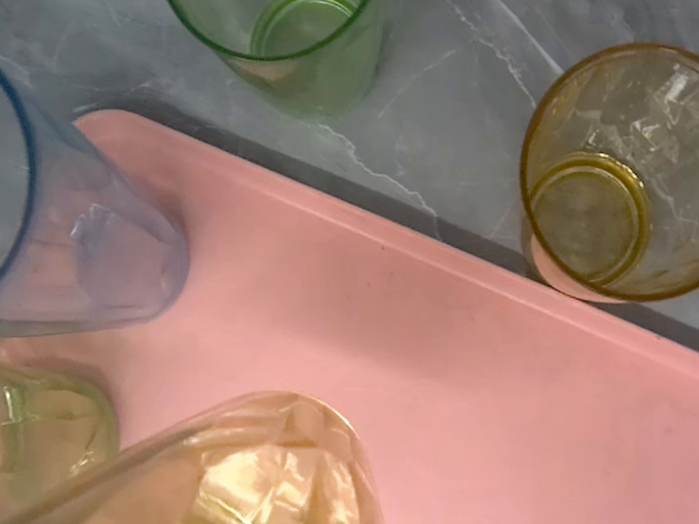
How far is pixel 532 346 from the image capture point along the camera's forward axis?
0.298 metres

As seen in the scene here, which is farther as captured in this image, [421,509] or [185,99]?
[185,99]

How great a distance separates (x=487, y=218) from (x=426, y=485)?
12.5cm

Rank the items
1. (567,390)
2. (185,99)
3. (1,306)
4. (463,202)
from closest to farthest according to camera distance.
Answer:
(1,306), (567,390), (463,202), (185,99)

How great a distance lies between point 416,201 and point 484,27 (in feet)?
0.284

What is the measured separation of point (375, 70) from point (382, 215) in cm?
6.8

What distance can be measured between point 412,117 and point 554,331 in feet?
0.394

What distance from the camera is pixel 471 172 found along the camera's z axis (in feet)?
1.040

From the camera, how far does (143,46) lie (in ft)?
1.137

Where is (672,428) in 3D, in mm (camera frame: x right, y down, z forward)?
(154, 74, 285)

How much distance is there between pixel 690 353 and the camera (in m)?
0.279

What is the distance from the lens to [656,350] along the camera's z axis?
0.289m

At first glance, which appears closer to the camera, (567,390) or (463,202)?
(567,390)

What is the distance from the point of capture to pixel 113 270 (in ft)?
0.797

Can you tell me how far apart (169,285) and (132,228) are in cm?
5.3

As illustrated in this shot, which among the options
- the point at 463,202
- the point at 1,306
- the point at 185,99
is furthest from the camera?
the point at 185,99

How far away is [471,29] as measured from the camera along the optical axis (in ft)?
1.072

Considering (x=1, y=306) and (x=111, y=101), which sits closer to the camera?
(x=1, y=306)

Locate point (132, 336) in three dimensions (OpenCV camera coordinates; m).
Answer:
(-0.105, 0.036, 0.323)

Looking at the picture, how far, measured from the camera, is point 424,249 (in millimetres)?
305

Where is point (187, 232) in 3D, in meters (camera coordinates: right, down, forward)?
(-0.078, -0.012, 0.327)

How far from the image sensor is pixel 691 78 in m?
0.227
